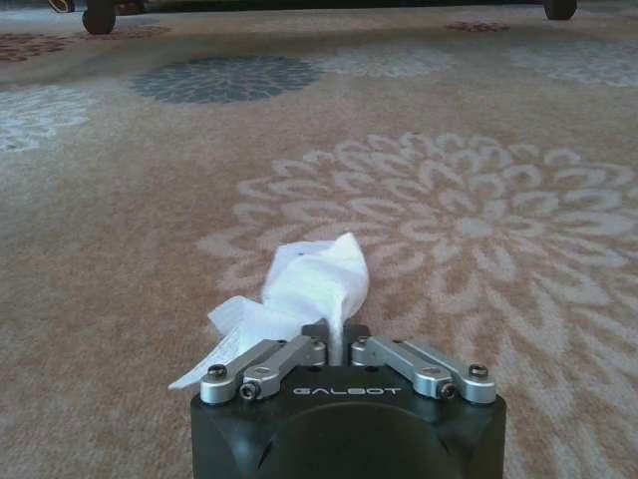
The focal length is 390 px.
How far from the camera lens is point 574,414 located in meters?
0.195

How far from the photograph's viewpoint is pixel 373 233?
12.85 inches

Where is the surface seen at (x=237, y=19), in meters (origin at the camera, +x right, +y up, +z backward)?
(-0.283, 0.821, -1.433)

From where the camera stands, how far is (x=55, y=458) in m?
0.182

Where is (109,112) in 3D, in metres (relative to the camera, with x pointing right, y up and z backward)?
(-0.315, 0.198, -0.595)

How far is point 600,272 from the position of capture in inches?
11.06

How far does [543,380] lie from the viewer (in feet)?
0.693

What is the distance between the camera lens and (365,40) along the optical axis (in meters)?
1.040

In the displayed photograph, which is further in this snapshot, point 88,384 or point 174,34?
point 174,34

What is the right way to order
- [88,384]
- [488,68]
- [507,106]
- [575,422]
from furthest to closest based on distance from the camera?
[488,68], [507,106], [88,384], [575,422]

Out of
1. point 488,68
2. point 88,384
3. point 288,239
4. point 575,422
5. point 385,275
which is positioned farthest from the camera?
point 488,68

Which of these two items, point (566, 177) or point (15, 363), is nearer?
point (15, 363)

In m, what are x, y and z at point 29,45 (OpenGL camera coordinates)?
(-0.783, 0.539, -1.065)

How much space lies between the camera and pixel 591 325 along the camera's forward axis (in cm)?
24.1

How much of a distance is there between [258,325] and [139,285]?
0.111 m

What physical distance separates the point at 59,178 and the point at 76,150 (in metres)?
0.077

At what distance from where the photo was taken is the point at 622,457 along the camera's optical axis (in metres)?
0.179

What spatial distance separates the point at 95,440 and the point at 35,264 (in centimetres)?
17.4

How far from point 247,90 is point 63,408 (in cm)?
58.7

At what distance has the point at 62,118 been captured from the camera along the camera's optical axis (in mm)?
576

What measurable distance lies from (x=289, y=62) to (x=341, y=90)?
24.9 cm

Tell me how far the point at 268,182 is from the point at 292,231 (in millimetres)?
93

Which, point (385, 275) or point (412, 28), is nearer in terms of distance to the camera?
point (385, 275)
